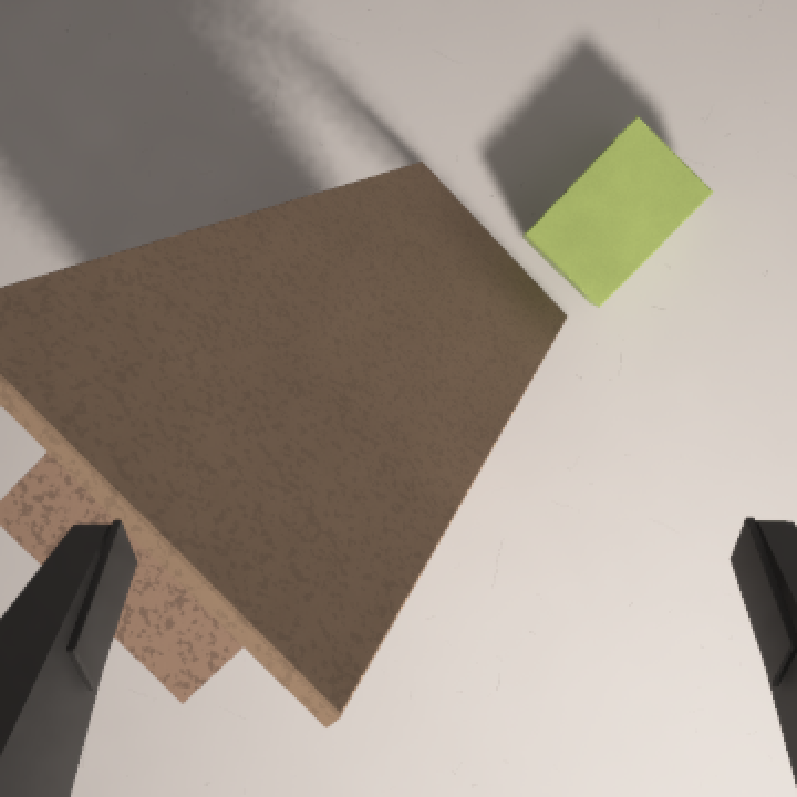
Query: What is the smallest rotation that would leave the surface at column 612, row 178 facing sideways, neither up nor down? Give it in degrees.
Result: 90
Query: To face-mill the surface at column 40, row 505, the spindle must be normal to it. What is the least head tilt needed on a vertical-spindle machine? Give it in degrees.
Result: 0
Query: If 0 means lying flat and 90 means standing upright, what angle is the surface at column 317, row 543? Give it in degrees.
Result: 73
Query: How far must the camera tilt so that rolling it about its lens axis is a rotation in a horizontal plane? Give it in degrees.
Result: 11
